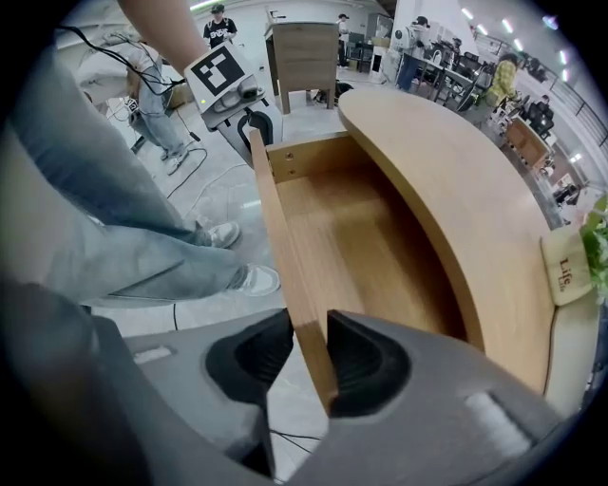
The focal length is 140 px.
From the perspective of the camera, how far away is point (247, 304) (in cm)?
49.3

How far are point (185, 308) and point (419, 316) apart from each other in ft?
2.535

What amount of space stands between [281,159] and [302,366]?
60.1 cm

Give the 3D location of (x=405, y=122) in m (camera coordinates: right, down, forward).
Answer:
(0.141, -0.167, 0.146)

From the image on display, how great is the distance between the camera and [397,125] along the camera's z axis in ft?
0.459

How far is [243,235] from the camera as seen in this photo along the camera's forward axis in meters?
0.605

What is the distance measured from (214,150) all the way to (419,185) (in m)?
1.275

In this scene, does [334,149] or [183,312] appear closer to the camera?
[334,149]

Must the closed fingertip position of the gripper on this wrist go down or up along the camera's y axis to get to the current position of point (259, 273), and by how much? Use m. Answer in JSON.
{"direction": "down", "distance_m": 0.069}

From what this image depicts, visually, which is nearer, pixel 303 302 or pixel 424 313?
pixel 303 302

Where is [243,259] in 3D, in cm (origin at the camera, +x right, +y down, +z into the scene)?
(-26.1, 8.3, 56.6)

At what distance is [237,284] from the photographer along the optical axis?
0.446 meters

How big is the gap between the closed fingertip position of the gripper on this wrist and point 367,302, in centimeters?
8.8

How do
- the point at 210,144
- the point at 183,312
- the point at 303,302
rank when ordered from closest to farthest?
the point at 303,302, the point at 183,312, the point at 210,144

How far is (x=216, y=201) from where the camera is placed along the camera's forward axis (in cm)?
68.2

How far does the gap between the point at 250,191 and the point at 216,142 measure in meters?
0.721

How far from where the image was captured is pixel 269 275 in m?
0.494

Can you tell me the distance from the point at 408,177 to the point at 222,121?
0.850ft

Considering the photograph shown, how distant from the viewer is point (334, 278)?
157mm

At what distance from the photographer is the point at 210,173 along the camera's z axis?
770mm

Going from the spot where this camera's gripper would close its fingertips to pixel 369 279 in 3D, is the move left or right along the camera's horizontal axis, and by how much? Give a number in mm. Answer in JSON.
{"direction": "right", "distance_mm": 79}

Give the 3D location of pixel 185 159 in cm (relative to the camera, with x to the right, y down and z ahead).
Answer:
(-97.0, -64.2, 86.2)

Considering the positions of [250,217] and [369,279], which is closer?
[369,279]

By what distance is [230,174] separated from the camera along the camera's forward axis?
754mm

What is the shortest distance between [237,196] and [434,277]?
2.618 ft

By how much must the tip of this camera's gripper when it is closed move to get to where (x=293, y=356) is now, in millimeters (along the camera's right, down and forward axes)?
(-39, 354, 310)

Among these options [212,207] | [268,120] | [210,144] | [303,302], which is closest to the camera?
[303,302]
